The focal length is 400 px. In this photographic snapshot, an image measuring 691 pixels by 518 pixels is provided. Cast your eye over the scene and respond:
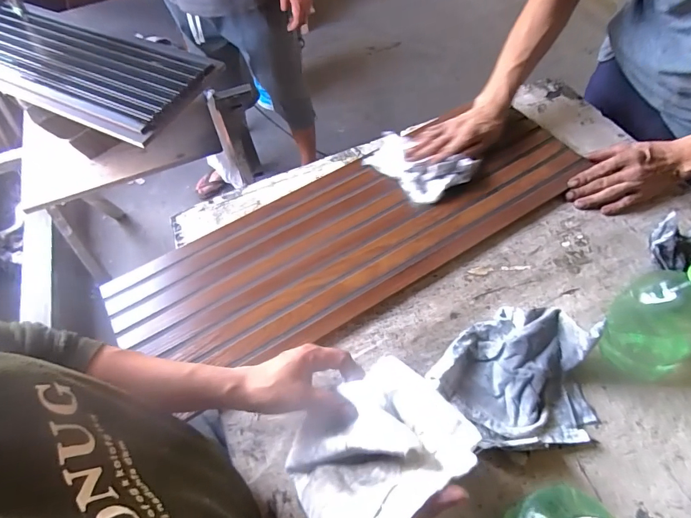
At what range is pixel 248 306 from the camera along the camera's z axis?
22.11 inches

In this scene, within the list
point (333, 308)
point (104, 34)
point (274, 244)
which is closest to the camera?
point (333, 308)

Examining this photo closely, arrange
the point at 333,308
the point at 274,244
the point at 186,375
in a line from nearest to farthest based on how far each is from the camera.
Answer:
the point at 186,375, the point at 333,308, the point at 274,244

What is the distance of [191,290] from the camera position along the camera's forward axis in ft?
1.902

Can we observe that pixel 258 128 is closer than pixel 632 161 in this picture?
No

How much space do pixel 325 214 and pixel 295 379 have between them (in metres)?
0.324

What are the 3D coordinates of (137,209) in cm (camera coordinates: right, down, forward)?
(-93.7, -22.3, 175.8)

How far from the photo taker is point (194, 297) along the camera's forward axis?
0.573 meters

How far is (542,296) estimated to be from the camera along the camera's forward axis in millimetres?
570

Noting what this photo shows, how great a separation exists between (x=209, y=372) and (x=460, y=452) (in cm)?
23.7

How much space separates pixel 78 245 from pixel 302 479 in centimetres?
134.6

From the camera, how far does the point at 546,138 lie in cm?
71.1

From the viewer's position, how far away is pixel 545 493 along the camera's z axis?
33.3 cm

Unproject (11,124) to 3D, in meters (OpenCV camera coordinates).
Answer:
(-1.798, -0.722, 2.087)

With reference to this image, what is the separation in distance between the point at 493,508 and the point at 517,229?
15.08 inches

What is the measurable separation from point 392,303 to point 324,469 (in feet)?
0.849

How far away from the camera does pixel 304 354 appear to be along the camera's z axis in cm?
39.5

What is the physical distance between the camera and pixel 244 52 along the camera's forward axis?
1187 millimetres

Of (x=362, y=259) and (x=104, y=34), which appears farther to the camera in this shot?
(x=104, y=34)

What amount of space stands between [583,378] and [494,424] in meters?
0.129

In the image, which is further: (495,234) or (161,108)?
(161,108)

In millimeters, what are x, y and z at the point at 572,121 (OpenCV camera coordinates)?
(422, -255, 757)

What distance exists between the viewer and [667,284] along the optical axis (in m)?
0.417
